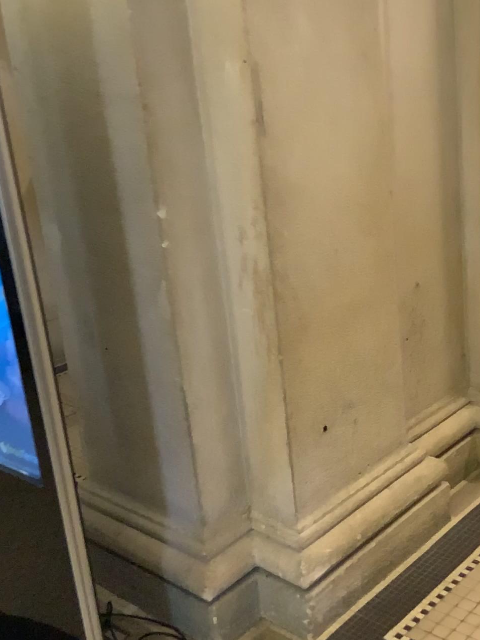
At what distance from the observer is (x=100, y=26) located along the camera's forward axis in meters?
1.84

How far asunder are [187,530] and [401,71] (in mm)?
1479

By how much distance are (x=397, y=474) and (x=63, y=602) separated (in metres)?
1.07

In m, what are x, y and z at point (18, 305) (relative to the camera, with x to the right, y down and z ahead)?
(-0.42, -0.03, 1.52)

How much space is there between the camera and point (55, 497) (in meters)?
1.69

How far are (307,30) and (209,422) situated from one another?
1.02 m

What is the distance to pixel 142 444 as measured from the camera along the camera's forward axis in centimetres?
222

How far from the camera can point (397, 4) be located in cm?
233

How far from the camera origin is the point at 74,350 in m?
2.34

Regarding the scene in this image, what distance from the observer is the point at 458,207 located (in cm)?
274

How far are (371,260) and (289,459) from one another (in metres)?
0.61

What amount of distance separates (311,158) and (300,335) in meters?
0.45

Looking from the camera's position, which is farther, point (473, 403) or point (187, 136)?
point (473, 403)

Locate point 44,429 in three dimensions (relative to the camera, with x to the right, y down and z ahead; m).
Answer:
(-0.39, 0.22, 1.61)

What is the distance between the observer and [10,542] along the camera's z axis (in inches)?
110

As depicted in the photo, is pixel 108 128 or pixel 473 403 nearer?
pixel 108 128

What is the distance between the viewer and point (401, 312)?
2.44m

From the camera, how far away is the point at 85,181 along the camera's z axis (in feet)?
6.80

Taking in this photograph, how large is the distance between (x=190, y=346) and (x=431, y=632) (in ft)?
3.20

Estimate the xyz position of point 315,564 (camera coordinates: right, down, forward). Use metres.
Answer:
(0.20, 0.65, 2.11)
